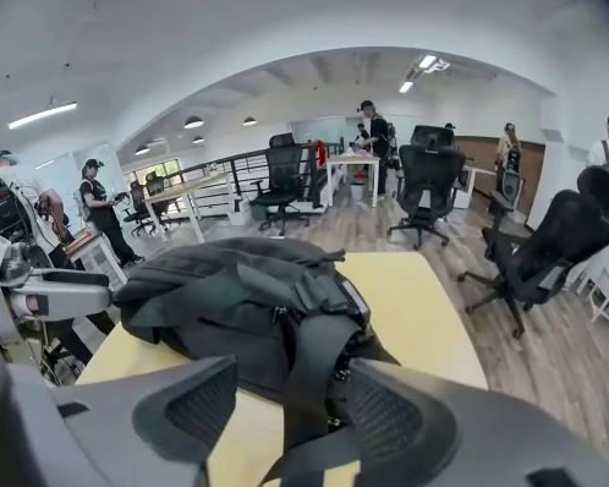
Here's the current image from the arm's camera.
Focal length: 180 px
[INFO] the spot at (180, 234) depth: 2.88 meters
[INFO] the spot at (445, 256) depth: 1.61 meters
[INFO] the spot at (248, 200) depth: 2.77 meters
[INFO] the spot at (345, 233) depth: 2.16 meters
[INFO] the spot at (367, 109) depth: 2.62 meters
[INFO] the spot at (218, 211) depth: 3.28 meters
[INFO] range the spot at (445, 256) to the spot at (424, 237): 0.38 meters
